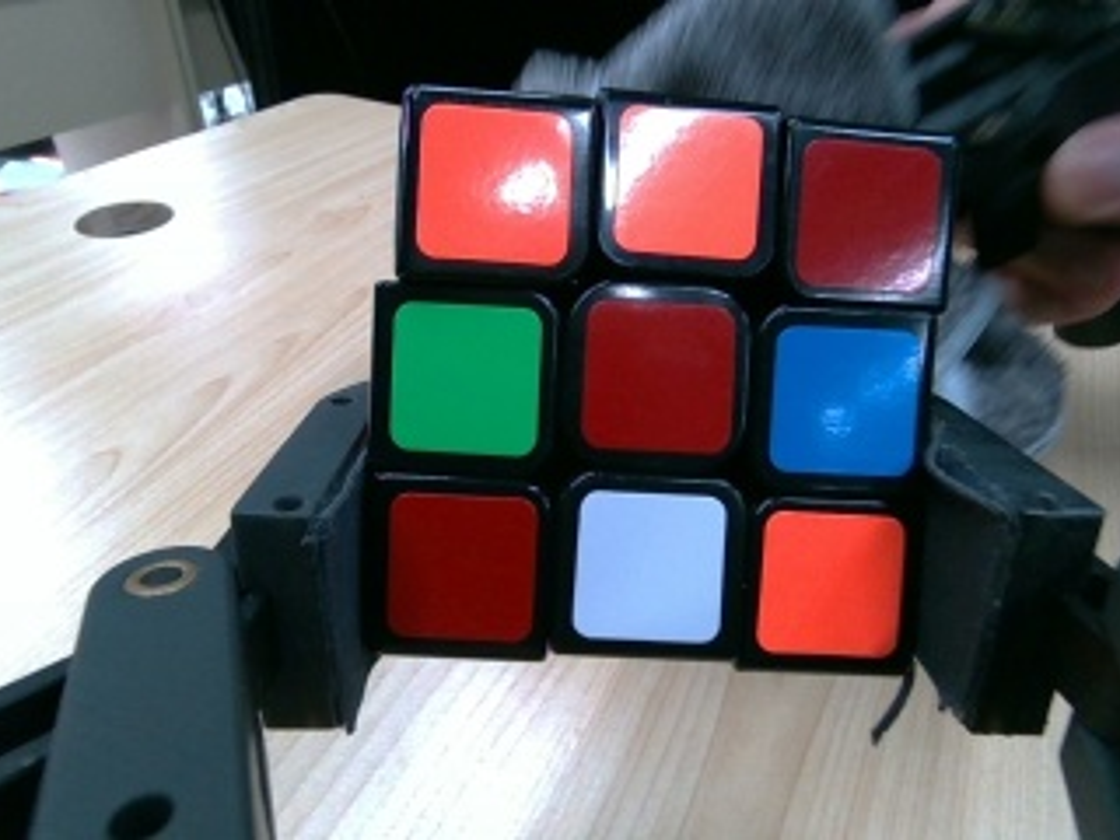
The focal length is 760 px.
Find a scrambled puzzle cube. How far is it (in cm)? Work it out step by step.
Pixel: (663, 299)
Edges: (642, 654), (671, 98)
Apparent size = √((671 − 642)² + (654 − 98)²) = 557 px
Actual size ≈ 6.1 cm
Distance = focal length × actual size / apparent size = 760 × 6.1 / 557 = 8.3 cm
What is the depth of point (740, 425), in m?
0.084
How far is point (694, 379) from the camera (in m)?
0.084
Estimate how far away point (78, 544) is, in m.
0.223
